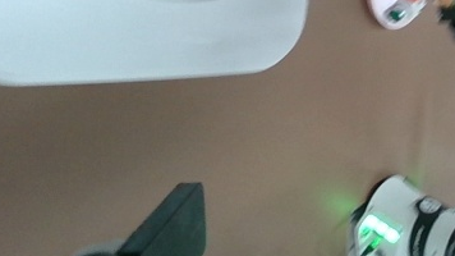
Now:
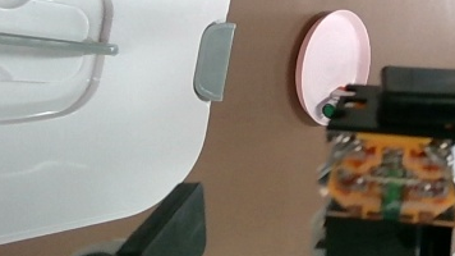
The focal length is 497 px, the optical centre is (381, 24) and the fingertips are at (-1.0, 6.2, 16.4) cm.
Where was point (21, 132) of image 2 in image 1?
[194, 9]
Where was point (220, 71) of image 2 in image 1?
out of view
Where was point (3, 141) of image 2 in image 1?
[186, 13]
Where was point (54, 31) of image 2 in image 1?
out of view
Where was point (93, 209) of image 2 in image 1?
[233, 64]
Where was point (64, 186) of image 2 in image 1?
[218, 46]
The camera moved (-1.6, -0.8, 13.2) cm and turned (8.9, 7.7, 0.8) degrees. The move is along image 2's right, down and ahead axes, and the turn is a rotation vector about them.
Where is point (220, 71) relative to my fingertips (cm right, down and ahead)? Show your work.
Match in image 1: out of view, so can't triangulate
Depth ≈ 40.0 cm
Right of the camera = (x − centre x) × depth / focal length = (220 − 381) × 40.0 / 497 = -13.0 cm
Down from the camera = (y − centre y) × depth / focal length = (71 − 24) × 40.0 / 497 = 3.8 cm
From the fingertips = (right, down, depth) − fingertips = (-13.0, 3.8, 40.0) − (-1.0, 6.2, 16.4) = (-12.0, -2.4, 23.6) cm
Between the fingers? no
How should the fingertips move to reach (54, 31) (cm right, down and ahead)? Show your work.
Match in image 1: out of view, so can't triangulate
Depth ≈ 29.5 cm
Right of the camera ≈ -19.6 cm
Down from the camera ≈ 0.4 cm
From the fingertips = (right, down, depth) − fingertips = (-19.6, 0.4, 29.5) − (-1.0, 6.2, 16.4) = (-18.6, -5.8, 13.1) cm
Between the fingers? no
